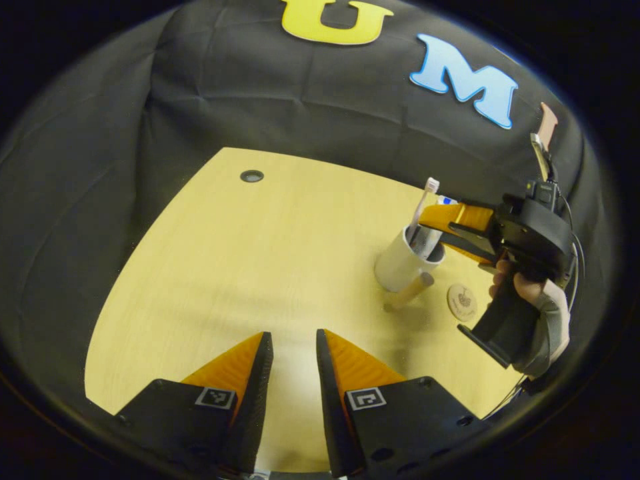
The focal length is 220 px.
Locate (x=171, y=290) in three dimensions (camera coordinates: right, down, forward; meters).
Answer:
(-0.234, 0.092, 0.272)

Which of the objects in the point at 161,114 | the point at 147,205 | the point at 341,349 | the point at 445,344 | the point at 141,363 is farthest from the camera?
the point at 147,205

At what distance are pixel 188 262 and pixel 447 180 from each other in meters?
0.796

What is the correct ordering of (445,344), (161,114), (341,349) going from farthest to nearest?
(161,114), (445,344), (341,349)

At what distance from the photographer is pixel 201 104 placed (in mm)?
455

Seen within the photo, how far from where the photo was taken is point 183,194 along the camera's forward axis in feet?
1.381

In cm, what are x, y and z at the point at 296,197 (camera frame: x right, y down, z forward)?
(-5.4, -11.4, 49.1)

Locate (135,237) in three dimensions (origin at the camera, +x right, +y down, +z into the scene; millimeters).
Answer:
(-745, -16, 631)

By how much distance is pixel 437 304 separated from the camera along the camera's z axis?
0.378 m

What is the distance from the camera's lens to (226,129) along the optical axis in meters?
0.533

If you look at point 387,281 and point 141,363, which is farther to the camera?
point 387,281

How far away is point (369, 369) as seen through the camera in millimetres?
93

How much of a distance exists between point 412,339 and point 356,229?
0.285 metres

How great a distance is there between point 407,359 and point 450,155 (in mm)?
664

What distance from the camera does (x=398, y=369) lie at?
0.889ft

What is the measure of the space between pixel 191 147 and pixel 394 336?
82.1 centimetres

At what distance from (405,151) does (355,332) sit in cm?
60.3

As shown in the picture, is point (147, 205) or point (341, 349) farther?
point (147, 205)

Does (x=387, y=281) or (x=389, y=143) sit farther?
(x=389, y=143)

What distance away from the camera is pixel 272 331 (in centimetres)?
27.8

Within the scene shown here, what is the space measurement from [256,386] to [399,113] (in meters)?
0.716

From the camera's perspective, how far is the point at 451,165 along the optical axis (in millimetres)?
581

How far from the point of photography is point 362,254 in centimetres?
42.4
